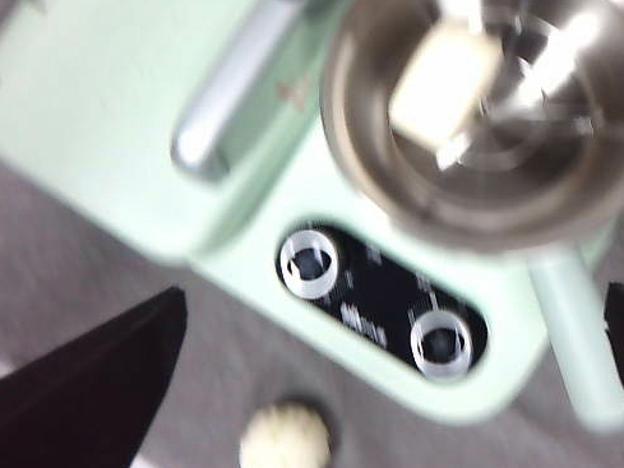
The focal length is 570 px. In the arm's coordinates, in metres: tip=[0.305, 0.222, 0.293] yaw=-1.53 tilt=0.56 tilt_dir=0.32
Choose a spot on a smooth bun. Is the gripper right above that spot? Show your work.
Smooth bun: at (286, 444)
Spot straight below the gripper: (455, 277)
Offset right in the image ≈ -0.105 m
Offset up in the image ≈ -0.103 m
Image right, in the arm's axes = (cos(yaw), sin(yaw)) = (cos(-1.53), sin(-1.53)) = (0.041, -0.999)
Image up, in the arm's axes = (-sin(yaw), cos(yaw)) = (0.999, 0.041)
Move = offset right × image right + offset up × image up = -0.105 × (0.041, -0.999) + (-0.103) × (0.999, 0.041) = (-0.107, 0.101) m
Goal = tip + move = (0.305, 0.222) + (-0.107, 0.101) = (0.198, 0.323) m
Length of the move = √((-0.107)² + 0.101²) = 0.147 m
Lined up (within 0.02 m)? 0.147 ≥ 0.02, so no
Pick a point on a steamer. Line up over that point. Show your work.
Steamer: at (359, 135)
Spot straight below the gripper: (455, 277)
Offset right in the image ≈ -0.038 m
Offset up in the image ≈ 0.064 m
Image right, in the arm's axes = (cos(yaw), sin(yaw)) = (cos(-1.53), sin(-1.53)) = (0.041, -0.999)
Image up, in the arm's axes = (-sin(yaw), cos(yaw)) = (0.999, 0.041)
Move = offset right × image right + offset up × image up = -0.038 × (0.041, -0.999) + 0.064 × (0.999, 0.041) = (0.062, 0.041) m
Goal = tip + move = (0.305, 0.222) + (0.062, 0.041) = (0.367, 0.263) m
Length of the move = √(0.062² + 0.041²) = 0.074 m
Lined up before the move (within 0.02 m)? 0.074 ≥ 0.02, so no
